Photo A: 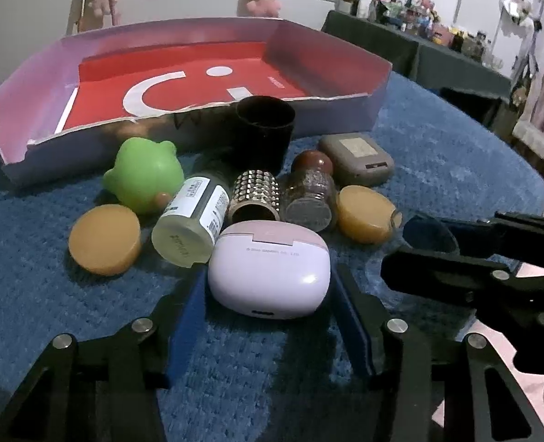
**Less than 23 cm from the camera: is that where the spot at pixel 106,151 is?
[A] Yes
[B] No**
A

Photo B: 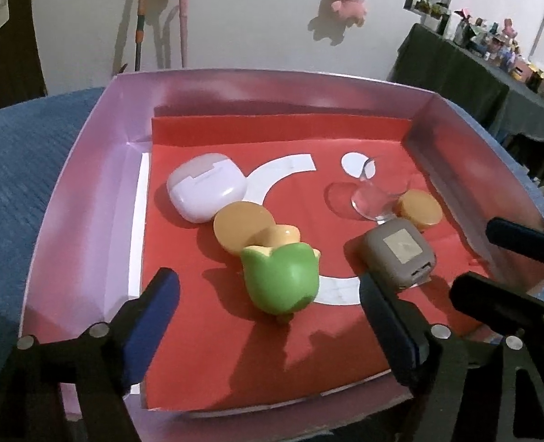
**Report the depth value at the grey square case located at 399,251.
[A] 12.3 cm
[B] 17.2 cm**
B

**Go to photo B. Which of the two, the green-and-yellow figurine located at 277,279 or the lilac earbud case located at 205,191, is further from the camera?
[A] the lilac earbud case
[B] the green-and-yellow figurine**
A

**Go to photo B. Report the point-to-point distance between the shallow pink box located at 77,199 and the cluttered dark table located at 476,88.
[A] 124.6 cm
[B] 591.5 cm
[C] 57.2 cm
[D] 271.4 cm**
A

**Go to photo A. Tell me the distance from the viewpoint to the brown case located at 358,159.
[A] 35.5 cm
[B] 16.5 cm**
B

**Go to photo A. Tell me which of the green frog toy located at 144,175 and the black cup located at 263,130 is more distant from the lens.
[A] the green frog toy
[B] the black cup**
B

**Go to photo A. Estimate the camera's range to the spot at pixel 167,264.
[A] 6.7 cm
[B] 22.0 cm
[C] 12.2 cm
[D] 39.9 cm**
C

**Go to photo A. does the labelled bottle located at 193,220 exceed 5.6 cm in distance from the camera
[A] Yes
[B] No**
A

